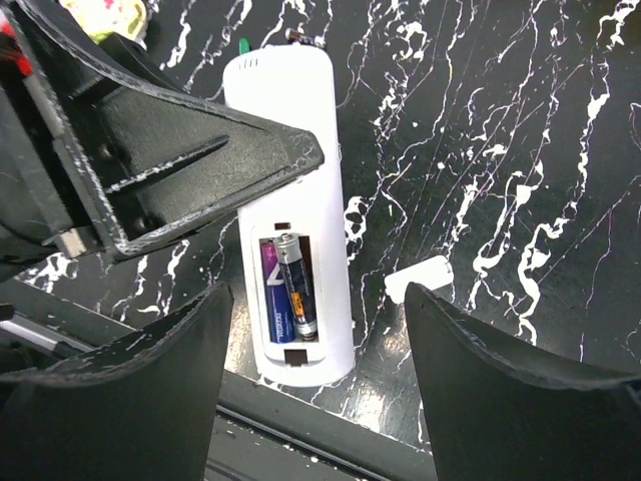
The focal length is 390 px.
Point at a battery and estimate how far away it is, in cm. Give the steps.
Location: (287, 243)
Edges: (284, 233), (312, 339)
Span in the image = √((312 - 284)² + (339 - 233)²) = 110 px
Actual span ≈ 4.7 cm
Depth = focal length × actual span / span in the image = 390 × 4.7 / 110 = 16.7 cm
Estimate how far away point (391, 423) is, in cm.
35.7
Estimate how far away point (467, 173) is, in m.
0.375
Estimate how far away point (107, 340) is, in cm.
40.3
